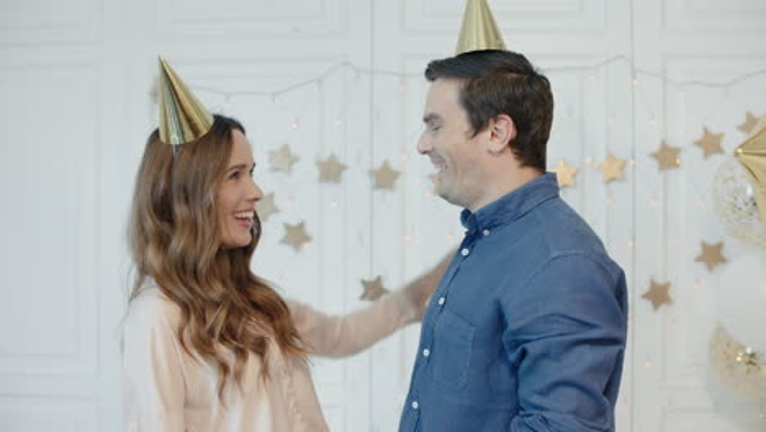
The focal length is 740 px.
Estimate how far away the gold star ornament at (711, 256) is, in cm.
274.2
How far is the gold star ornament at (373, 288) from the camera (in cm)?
285.2
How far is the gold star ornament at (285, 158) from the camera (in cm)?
289.5
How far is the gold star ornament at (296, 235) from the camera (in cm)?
289.5
